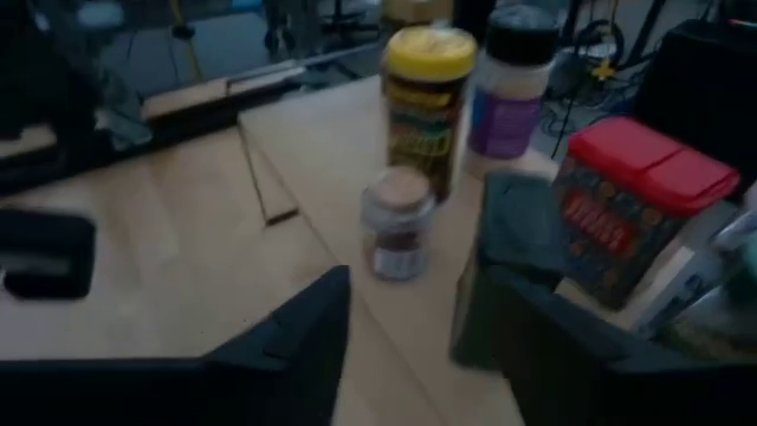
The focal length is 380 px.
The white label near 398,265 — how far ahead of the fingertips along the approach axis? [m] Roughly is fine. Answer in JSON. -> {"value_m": 0.09}
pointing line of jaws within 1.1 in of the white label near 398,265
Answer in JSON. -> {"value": false}
